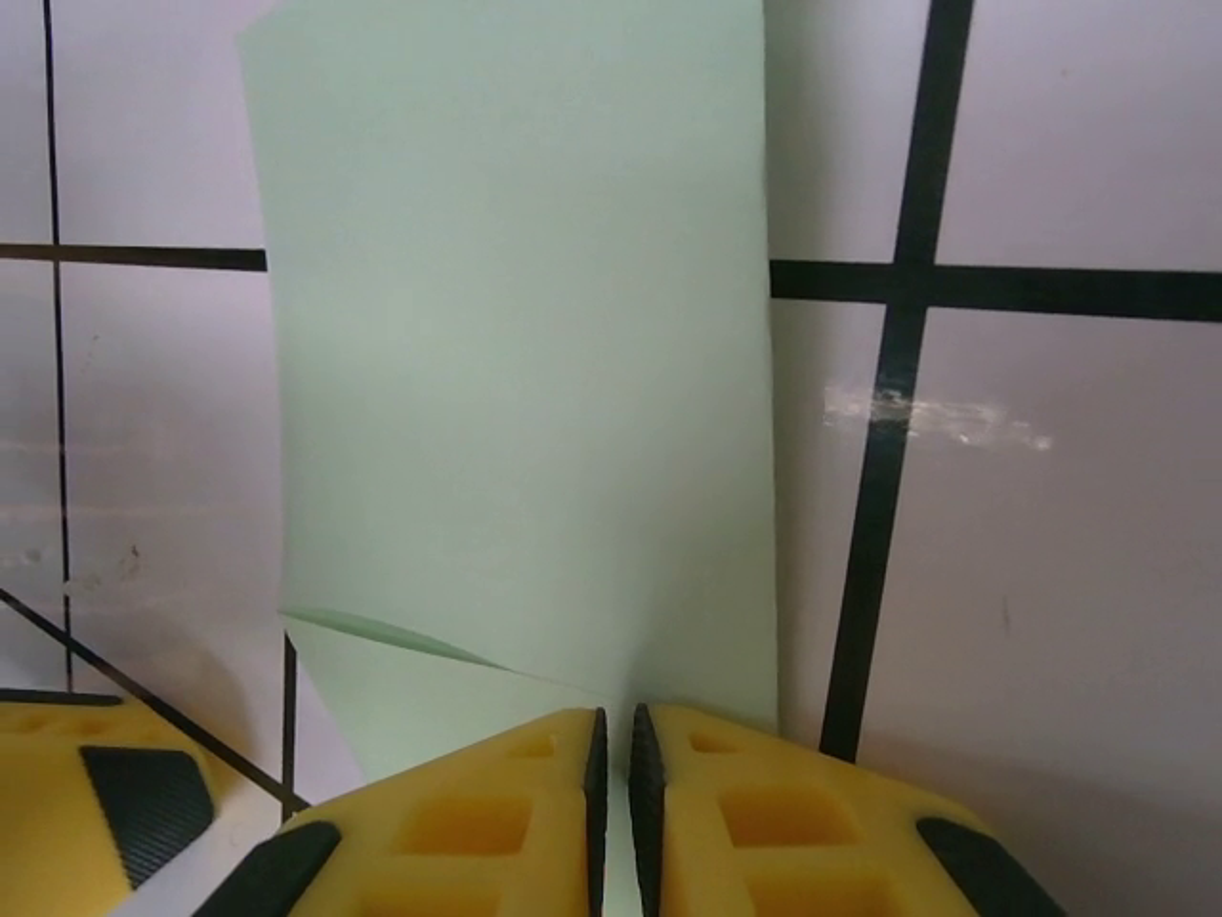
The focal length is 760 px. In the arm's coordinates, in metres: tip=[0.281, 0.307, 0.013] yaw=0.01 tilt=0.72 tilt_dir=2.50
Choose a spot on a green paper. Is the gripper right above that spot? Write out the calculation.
Green paper: pixel (510, 186)
Where the gripper would land: (641, 736)
Offset right in the picture ≈ -0.016 m
Offset up in the picture ≈ 0.071 m
Picture right, in the arm's axes = (cos(yaw), sin(yaw)) = (cos(0.01), sin(0.01)) = (1.000, 0.010)
Picture up, in the arm's axes = (-sin(yaw), cos(yaw)) = (-0.010, 1.000)
Move = offset right · picture right + offset up · picture up = -0.016 · (1.000, 0.010) + 0.071 · (-0.010, 1.000) = (-0.017, 0.071) m
Goal = tip + move = (0.281, 0.307) + (-0.017, 0.071) = (0.264, 0.378) m
Length of the move = √((-0.017)² + 0.071²) = 0.073 m
Lined up (within 0.02 m)? 0.073 ≥ 0.02, so no
